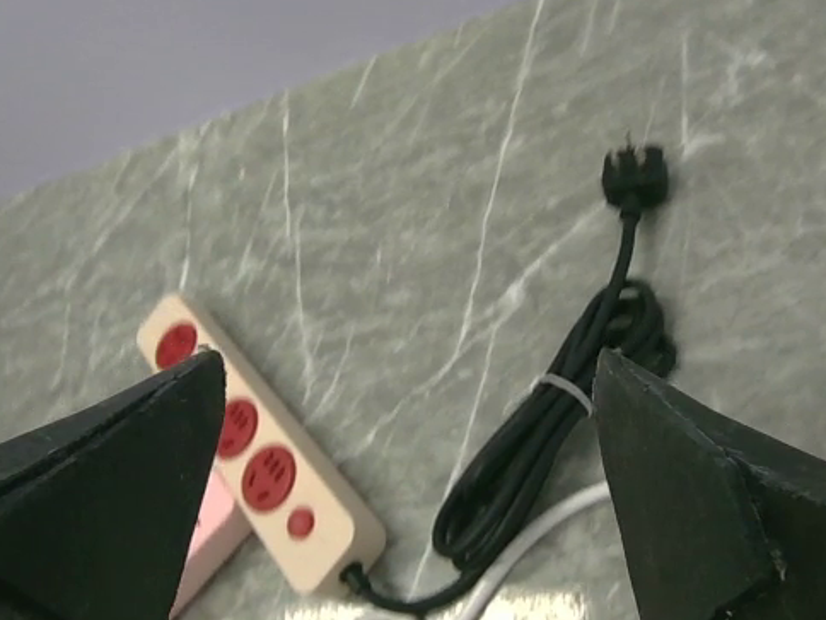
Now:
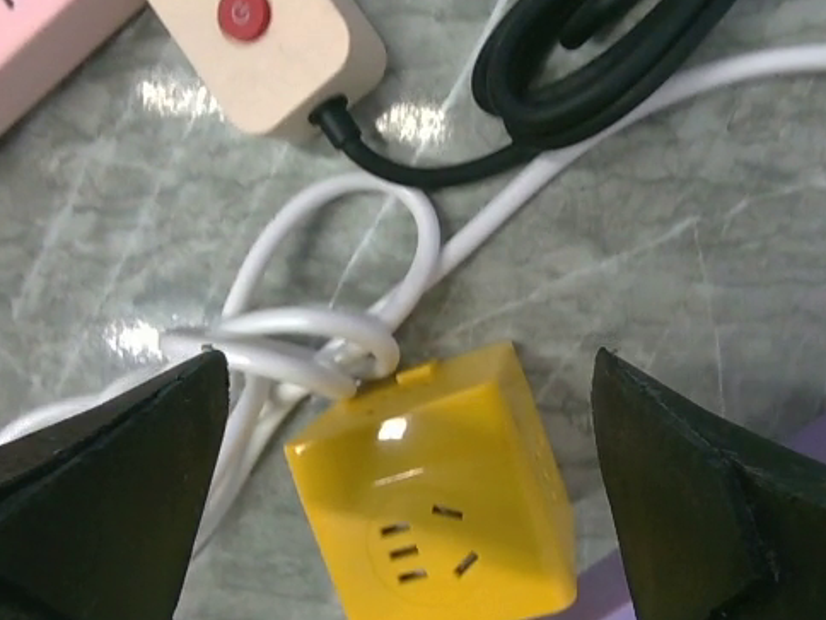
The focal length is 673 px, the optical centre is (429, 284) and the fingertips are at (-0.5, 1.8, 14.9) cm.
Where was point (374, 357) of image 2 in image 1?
out of view
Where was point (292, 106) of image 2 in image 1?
[327, 571]
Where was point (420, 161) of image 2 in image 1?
[413, 597]
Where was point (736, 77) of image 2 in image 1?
[582, 505]
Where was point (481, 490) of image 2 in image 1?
out of view
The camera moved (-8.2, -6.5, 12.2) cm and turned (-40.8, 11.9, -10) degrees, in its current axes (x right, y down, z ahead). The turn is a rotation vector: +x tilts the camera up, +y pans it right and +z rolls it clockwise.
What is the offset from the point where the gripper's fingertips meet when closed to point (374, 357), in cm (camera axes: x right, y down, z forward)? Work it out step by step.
Match in image 1: out of view, so can't triangulate
Estimated depth: about 20.1 cm
Right of the camera = (x - centre x) * depth / focal length = (374 - 429) * 20.1 / 673 = -1.6 cm
Down from the camera = (y - centre y) * depth / focal length = (357 - 284) * 20.1 / 673 = 2.2 cm
Offset = (right, down, depth) - fingertips = (-1.6, 2.2, 20.1) - (-0.5, 1.8, 14.9) = (-1.1, 0.4, 5.2) cm
Between the fingers? no
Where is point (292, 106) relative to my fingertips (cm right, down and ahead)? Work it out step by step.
Match in image 1: (327, 571)
Lens distortion: small
Without the rotation = (327, 571) rotated by (40.8, -11.9, 10) degrees = (170, 35)
Disparity in x = 170 - 292 = -122 px
Pixels from centre = 170 - 429 = -259 px
Depth = (focal length * move right - pixels from centre * move ahead) / disparity = (673 * (-8.2) - (-259) * 12.2) / (-122) = (-5518.6 - (-3159.8)) / (-122) = -2358.8 / (-122) = 19.3 cm
Right of the camera = (x - centre x) * depth / focal length = (292 - 429) * 19.3 / 673 = -3.9 cm
Down from the camera = (y - centre y) * depth / focal length = (106 - 284) * 19.3 / 673 = -5.1 cm
Offset = (right, down, depth) - fingertips = (-3.9, -5.1, 19.3) - (-0.5, 1.8, 14.9) = (-3.4, -6.9, 4.4) cm
Between the fingers? no
